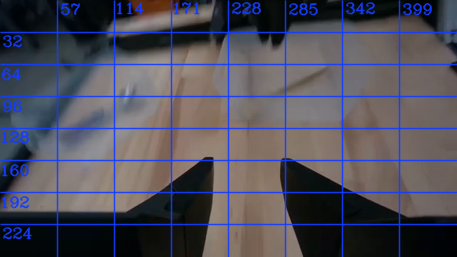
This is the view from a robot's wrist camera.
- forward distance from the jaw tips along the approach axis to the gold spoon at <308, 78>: 30.5 cm
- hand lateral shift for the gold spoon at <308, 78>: 12.3 cm to the right
